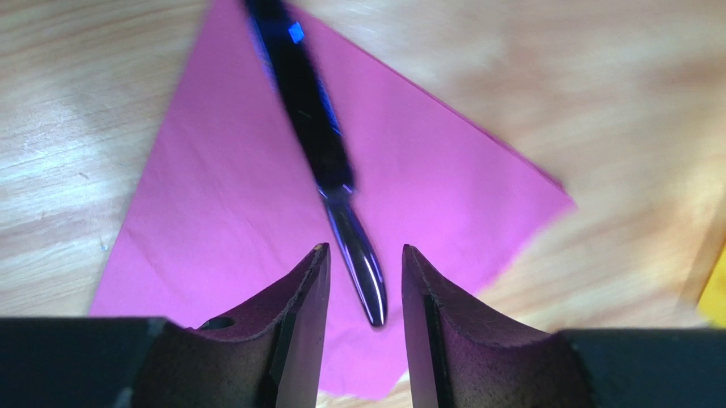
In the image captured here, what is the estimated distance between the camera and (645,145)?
0.210 metres

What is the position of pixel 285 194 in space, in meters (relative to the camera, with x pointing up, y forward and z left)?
(0.006, 0.174, 0.039)

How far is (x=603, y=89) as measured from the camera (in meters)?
0.185

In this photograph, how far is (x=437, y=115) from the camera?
17.1 cm

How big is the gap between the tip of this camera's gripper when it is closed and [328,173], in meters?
0.045

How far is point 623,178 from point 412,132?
0.142m

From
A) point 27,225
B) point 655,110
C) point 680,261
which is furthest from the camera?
point 680,261

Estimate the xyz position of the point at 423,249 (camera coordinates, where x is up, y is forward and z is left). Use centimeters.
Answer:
(-2.4, 21.1, -3.2)

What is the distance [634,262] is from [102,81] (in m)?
0.333

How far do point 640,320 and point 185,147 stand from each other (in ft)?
1.200

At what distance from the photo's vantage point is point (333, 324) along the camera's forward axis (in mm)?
226

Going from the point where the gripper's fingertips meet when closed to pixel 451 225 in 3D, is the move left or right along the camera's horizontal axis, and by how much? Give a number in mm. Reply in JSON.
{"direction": "right", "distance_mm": 47}

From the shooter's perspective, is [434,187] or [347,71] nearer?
[347,71]

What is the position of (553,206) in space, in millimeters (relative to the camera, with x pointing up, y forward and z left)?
(1, 217, -109)

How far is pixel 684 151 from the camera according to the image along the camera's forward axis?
0.219 m

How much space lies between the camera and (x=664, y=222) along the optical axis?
0.250m

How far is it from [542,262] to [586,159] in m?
0.074

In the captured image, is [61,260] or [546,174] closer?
[61,260]

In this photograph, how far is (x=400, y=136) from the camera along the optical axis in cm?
17.3

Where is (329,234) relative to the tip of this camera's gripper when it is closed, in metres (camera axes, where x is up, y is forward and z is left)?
(0.005, 0.042, 0.019)

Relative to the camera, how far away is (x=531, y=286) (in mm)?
253

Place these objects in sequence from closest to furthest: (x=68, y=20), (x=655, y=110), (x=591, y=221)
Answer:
(x=68, y=20) → (x=655, y=110) → (x=591, y=221)

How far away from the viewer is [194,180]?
6.38 inches

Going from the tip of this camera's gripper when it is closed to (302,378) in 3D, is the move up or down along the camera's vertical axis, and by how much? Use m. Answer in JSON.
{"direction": "down", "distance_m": 0.018}

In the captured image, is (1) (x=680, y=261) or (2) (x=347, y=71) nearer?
(2) (x=347, y=71)

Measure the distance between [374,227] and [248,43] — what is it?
10.5cm

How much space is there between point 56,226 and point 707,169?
0.362 m
